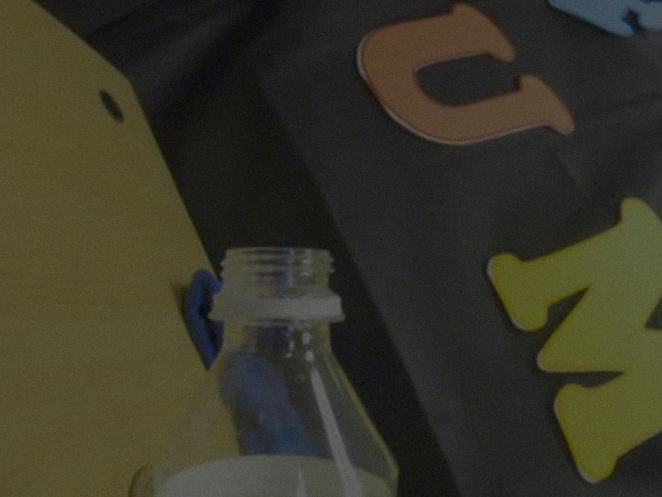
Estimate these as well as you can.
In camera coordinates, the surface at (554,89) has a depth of 0.830 m.
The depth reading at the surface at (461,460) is 0.623 m.
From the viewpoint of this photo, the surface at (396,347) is 0.685 m away.
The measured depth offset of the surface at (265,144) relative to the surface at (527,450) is 0.180 m.
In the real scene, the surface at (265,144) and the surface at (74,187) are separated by 0.383 m, point to point.
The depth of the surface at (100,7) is 0.888 m.
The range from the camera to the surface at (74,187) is 0.464 m.
